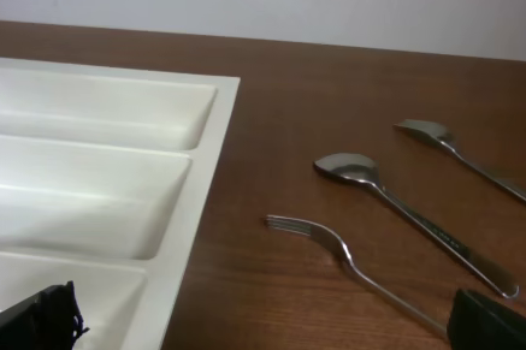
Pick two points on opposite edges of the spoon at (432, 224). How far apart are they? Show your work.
Real size ~ 17.6 cm
Opposite edges: (329, 155), (514, 279)
Size in pixels = sqrt((514 - 329)**2 + (279 - 155)**2) = 223 px
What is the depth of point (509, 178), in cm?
36.5
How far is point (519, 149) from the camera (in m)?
0.401
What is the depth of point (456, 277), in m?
0.280
